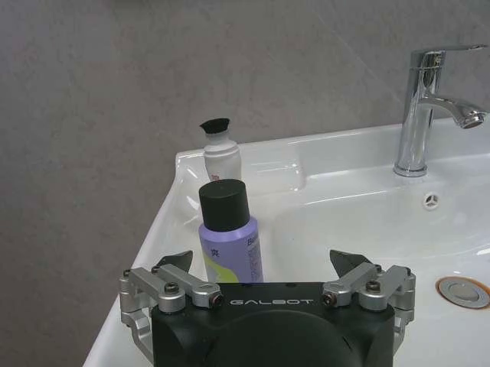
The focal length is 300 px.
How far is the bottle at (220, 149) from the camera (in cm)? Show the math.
True span ≈ 3.6 cm
Edges: (205, 151), (238, 147)
Apparent span = √((238 − 205)² + (151 − 147)²) = 33 px
Distance from the camera = focal length × true span / apparent span = 300 × 3.6 / 33 = 32.7 cm
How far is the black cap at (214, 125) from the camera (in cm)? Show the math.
True span ≈ 2.8 cm
Edges: (203, 129), (228, 122)
Apparent span = √((228 − 203)² + (129 − 122)²) = 26 px
Distance from the camera = focal length × true span / apparent span = 300 × 2.8 / 26 = 32.3 cm
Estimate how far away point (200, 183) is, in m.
0.501
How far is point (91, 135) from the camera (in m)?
0.525
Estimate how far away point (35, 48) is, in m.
0.471
